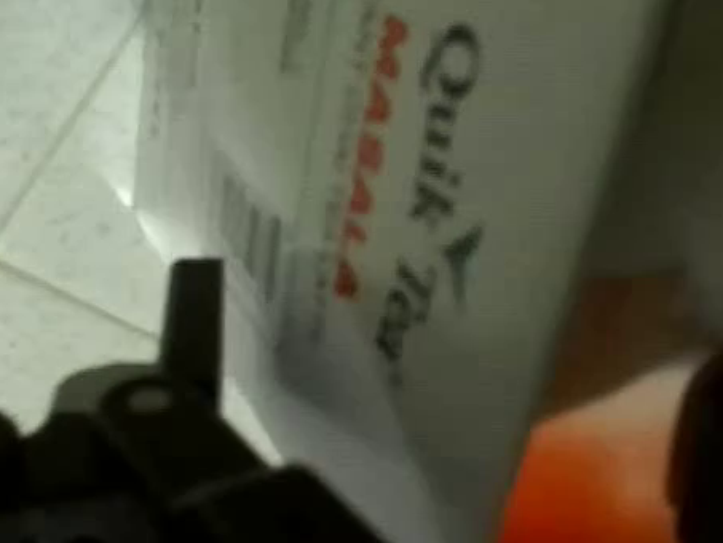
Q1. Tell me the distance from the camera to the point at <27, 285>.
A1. 22.1cm.

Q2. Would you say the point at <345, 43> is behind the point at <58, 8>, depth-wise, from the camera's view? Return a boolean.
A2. False

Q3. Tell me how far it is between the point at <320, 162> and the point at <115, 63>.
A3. 8.3cm.

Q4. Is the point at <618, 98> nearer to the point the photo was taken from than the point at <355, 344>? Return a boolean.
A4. True

